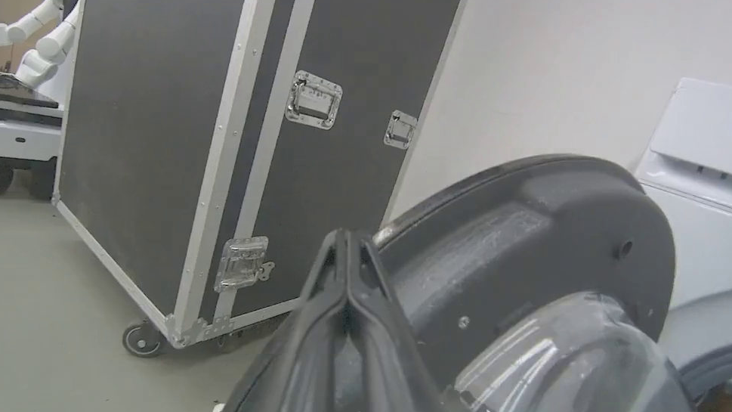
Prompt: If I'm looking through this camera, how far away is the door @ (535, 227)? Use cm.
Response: 19.1 centimetres

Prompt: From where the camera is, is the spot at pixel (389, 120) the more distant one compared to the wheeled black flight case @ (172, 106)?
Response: yes

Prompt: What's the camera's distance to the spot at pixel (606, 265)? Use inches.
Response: 9.6 inches

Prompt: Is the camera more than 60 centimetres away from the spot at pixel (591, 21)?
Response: yes

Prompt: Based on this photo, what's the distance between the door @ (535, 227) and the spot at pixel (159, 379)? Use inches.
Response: 38.6 inches

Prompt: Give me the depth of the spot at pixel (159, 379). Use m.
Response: 0.857 metres

